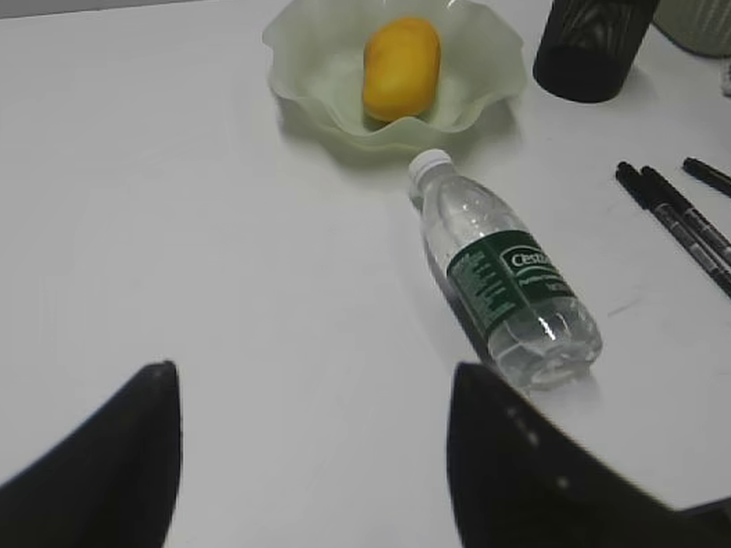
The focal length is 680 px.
After exchanging the positions of the mango and the bottle at 538,330, would the camera see the bottle at 538,330 as the more distant of the two?
A: yes B: no
A: yes
If a vertical line swept across the image from left to right, which would it hit last: the bottle at 538,330 or the mango?
A: the mango B: the bottle
B: the bottle
To make space for a caption beside the bottle at 538,330, away from the mango, should the image be padded on the right or left edge?
A: right B: left
A: right
Suppose a laser rangefinder on the camera measures both. Which reflection returns sooner, the bottle at 538,330 or the mango?
A: the mango B: the bottle
B: the bottle
